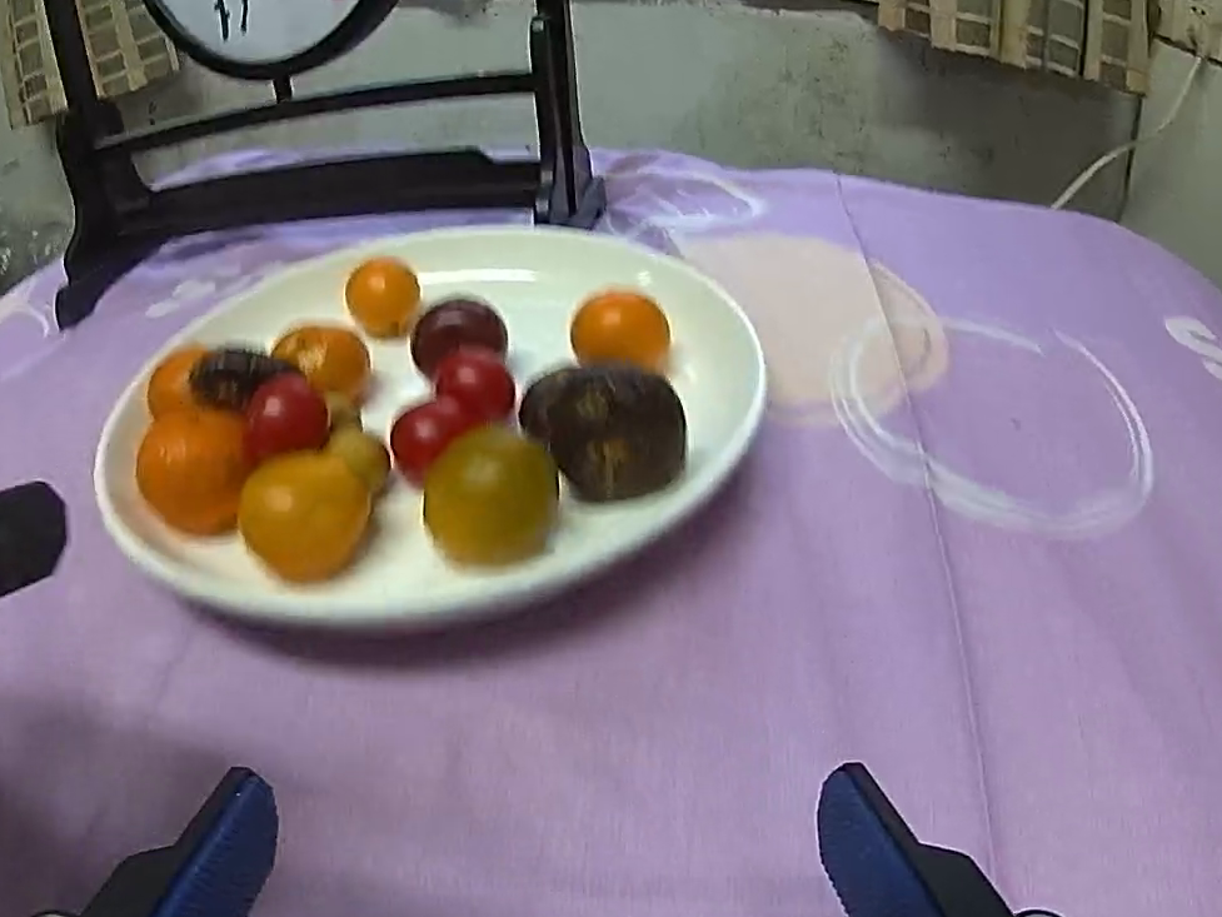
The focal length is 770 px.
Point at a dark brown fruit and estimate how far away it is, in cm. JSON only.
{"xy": [611, 423], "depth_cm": 23.1}
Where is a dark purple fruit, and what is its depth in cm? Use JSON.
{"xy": [458, 322], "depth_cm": 28.5}
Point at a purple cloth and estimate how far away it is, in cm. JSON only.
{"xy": [1035, 553], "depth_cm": 22.1}
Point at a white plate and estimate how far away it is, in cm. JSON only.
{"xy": [534, 277], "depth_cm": 35.1}
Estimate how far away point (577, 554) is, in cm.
19.8
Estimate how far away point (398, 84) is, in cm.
36.8
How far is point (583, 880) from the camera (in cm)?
17.0
